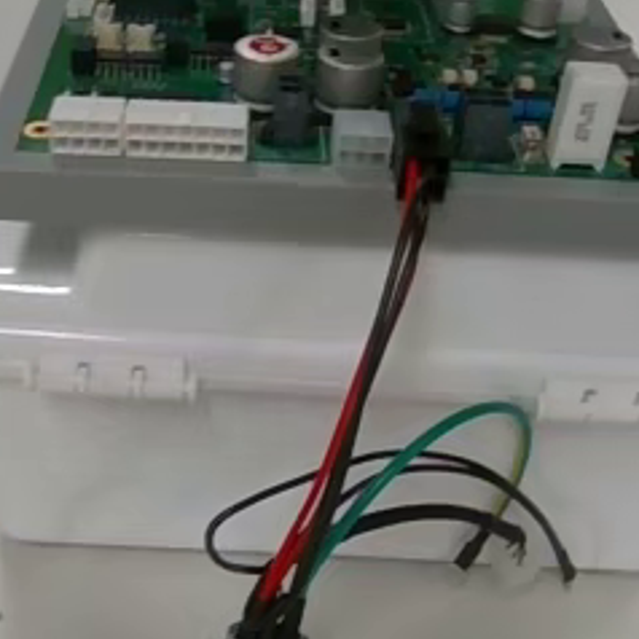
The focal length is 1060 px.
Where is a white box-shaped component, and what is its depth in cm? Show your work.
Location: (589, 106)
Endpoints: (574, 166), (599, 61)
Size in the image = √((599 − 574)² + (166 − 61)²) = 108 px
Actual size ≈ 2.6 cm
Distance = focal length × actual size / size in the image = 1060 × 2.6 / 108 = 25.5 cm
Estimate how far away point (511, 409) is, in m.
0.31
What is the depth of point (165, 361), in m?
0.30
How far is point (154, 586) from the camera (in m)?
0.36
